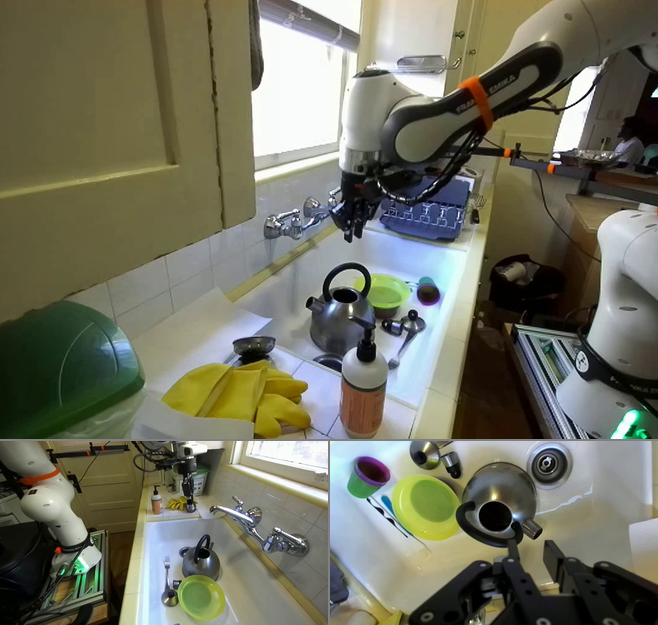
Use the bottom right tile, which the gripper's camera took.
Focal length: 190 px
What is the direct line distance between the green-purple cup at <365, 479> and the kettle at <501, 481>? -> Approx. 33.1 cm.
How long does the green-purple cup at <365, 479> measure from end to end? -> Approx. 11.0 cm.
How far does the green-purple cup at <365, 479> lie from the point of view of this shot? -> Approx. 45.3 cm.
